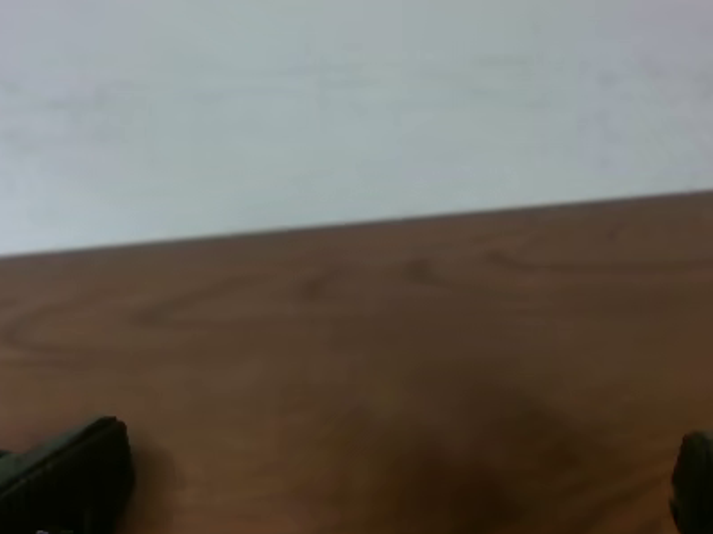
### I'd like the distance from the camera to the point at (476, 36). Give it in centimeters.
46.5 cm

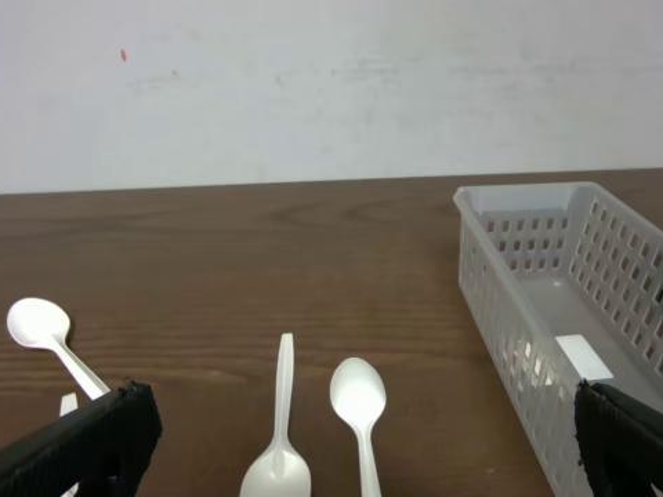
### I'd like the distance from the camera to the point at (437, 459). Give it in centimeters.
26.8 cm

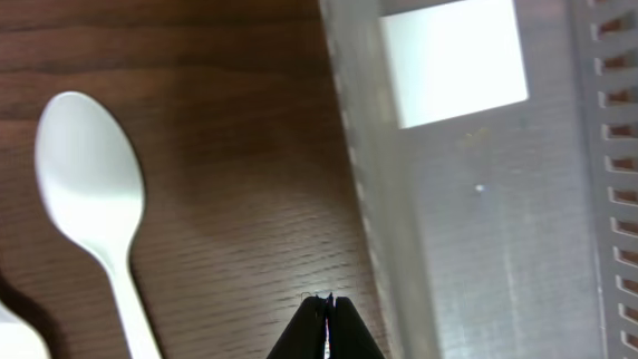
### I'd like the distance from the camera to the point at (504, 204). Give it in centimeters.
15.7 cm

